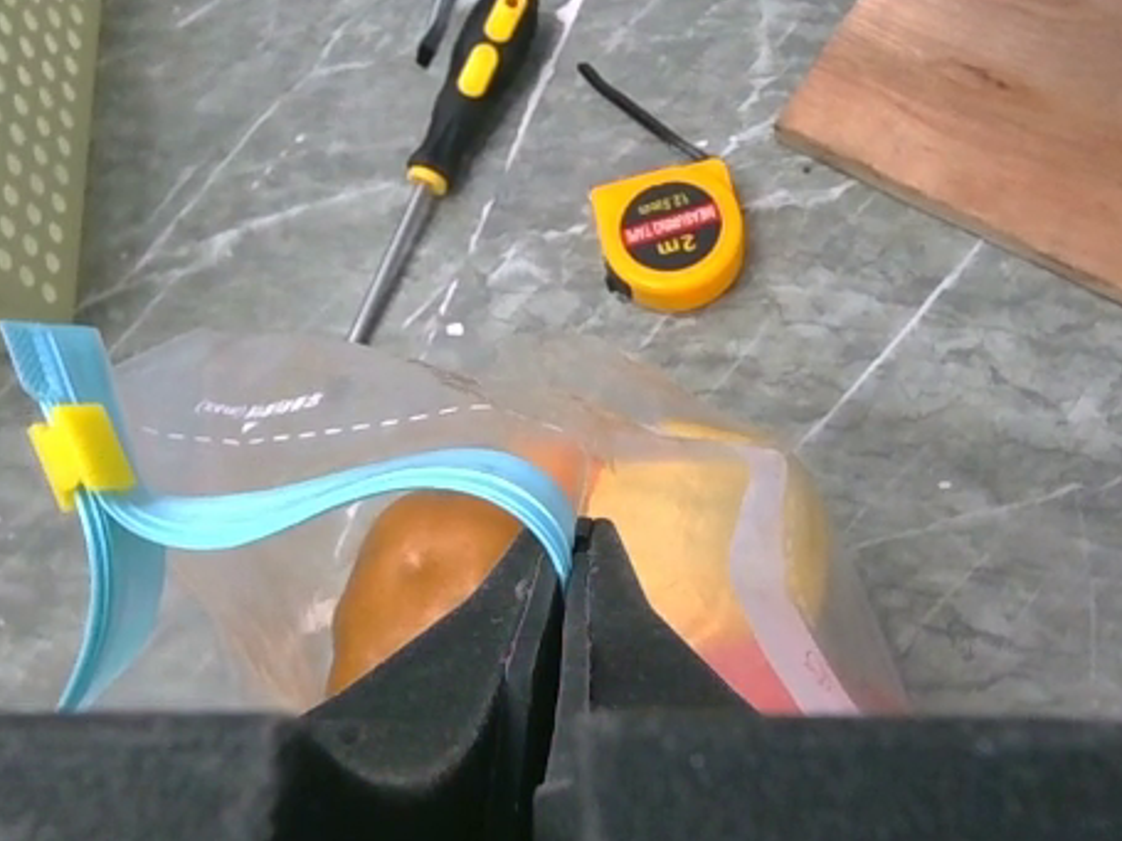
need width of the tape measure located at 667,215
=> About 5.5 cm
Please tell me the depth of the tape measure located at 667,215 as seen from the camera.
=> About 42.0 cm
